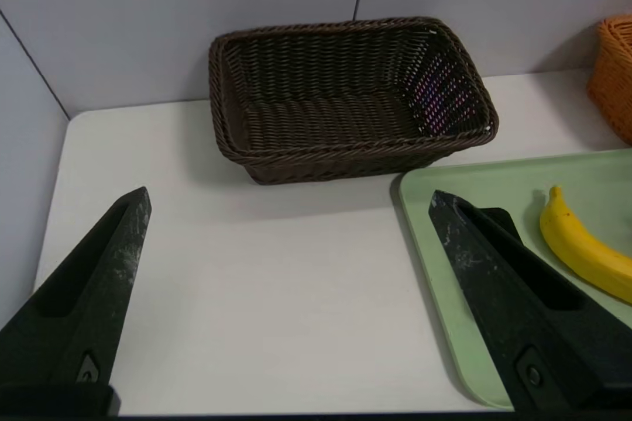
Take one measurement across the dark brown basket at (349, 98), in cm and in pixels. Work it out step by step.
Physical size ≈ 30.1 cm
Edges: (211, 109), (485, 90)
Size in the image = sqrt((485 - 211)^2 + (109 - 90)^2) = 275 px
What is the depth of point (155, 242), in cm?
43.7
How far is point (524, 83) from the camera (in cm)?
56.6
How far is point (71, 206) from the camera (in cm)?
46.4
